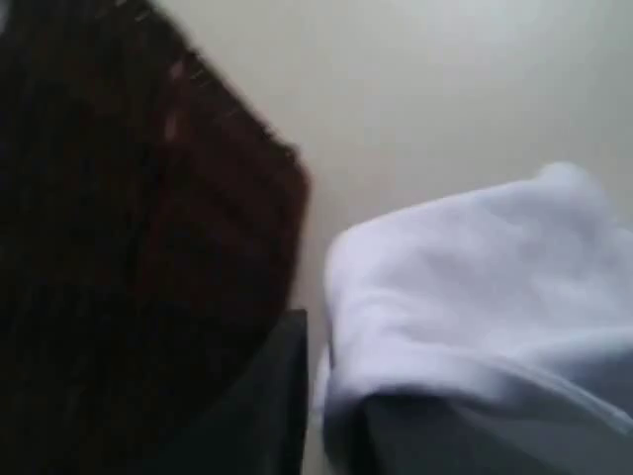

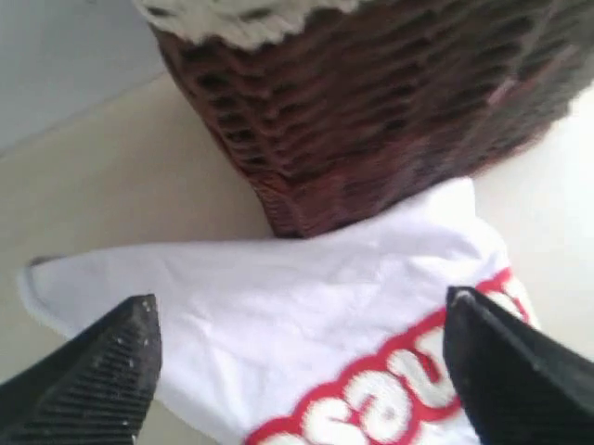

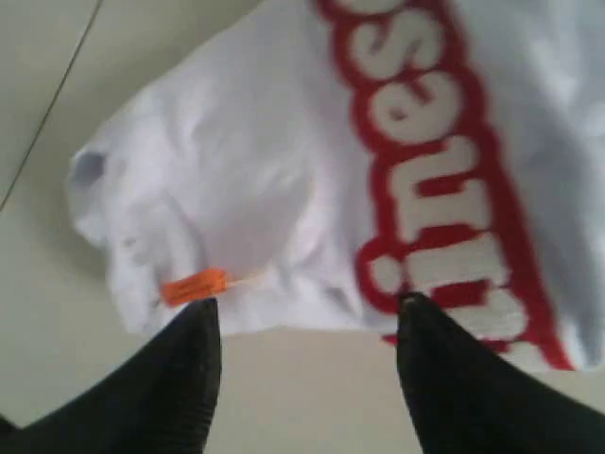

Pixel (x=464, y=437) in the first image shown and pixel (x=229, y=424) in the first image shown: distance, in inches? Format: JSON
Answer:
{"result_in": 1.3}
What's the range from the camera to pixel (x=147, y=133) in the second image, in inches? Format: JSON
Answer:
{"result_in": 17.8}
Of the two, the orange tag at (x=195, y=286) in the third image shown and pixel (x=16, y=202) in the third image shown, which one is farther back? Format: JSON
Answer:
{"result": "pixel (x=16, y=202) in the third image shown"}
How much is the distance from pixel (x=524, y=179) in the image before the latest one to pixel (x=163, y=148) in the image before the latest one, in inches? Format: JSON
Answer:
{"result_in": 12.9}
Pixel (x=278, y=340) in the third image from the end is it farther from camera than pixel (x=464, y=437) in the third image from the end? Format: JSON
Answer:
{"result": true}
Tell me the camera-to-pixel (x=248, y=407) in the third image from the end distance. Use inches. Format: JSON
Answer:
{"result_in": 3.2}
